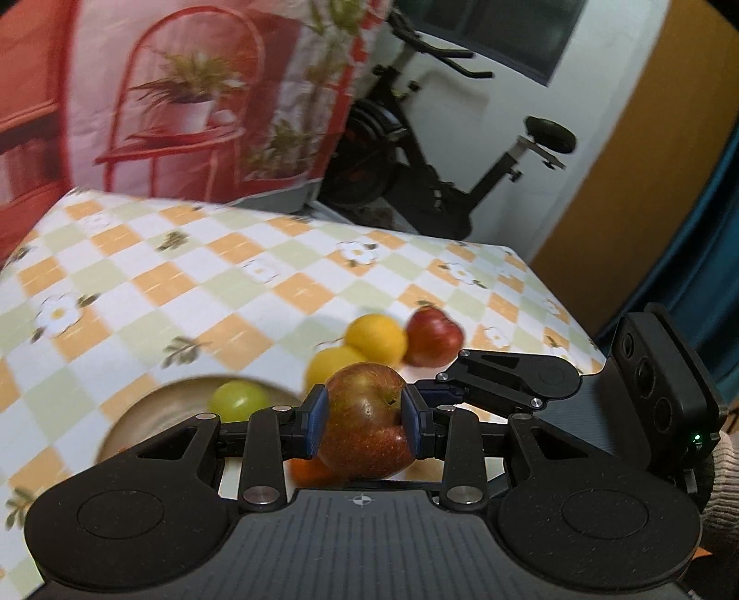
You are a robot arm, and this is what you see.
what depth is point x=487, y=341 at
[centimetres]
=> approx. 43.4 centimetres
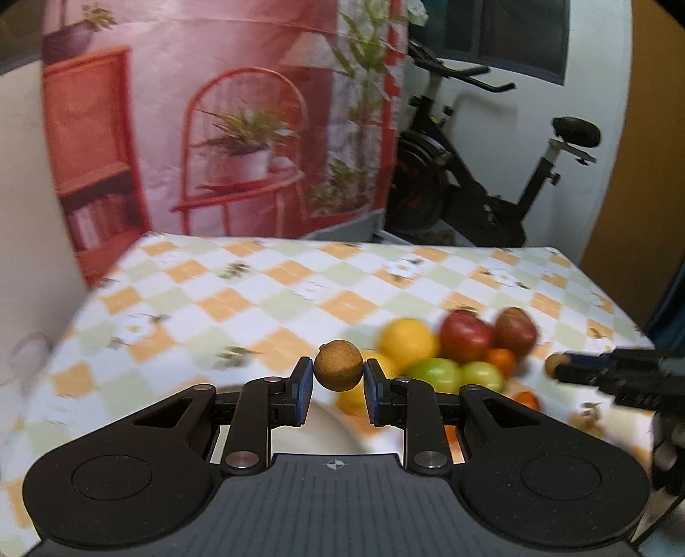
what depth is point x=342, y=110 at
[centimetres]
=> approx. 99.7 centimetres
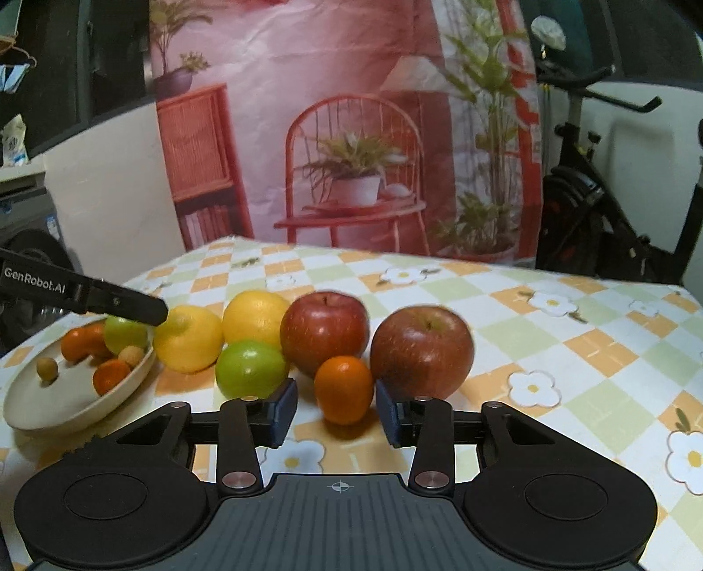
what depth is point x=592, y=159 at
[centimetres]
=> approx. 82.3 centimetres
